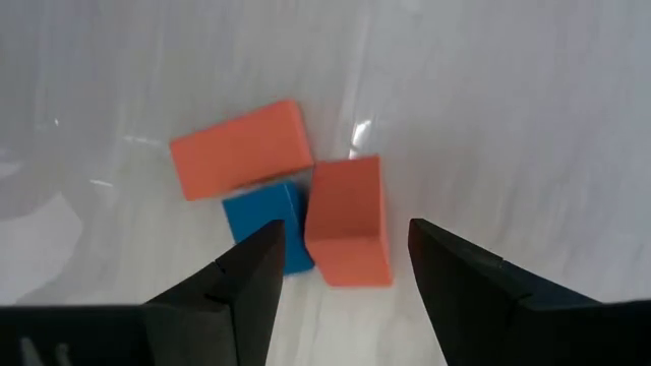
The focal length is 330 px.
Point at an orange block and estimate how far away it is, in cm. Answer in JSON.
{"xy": [348, 234], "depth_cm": 11.6}
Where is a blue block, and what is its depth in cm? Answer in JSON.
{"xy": [262, 207], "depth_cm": 13.0}
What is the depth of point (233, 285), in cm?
6.4
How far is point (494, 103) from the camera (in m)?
0.133
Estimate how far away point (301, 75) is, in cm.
14.8
